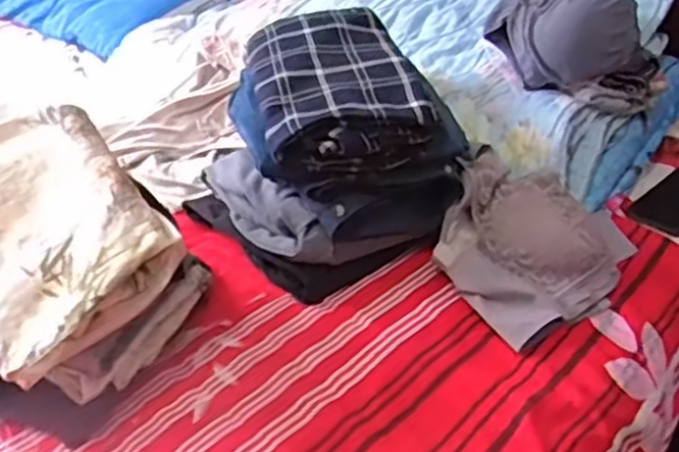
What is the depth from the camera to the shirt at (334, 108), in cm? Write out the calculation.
Edge pixels: (246, 97), (434, 97)
Actual size across the line of sight: about 21.5 cm
Size in the image = 434 - 246 = 188 px
Focal length: about 720 px
Distance = focal length * actual size / size in the image = 720 * 21.5 / 188 = 82.3 cm
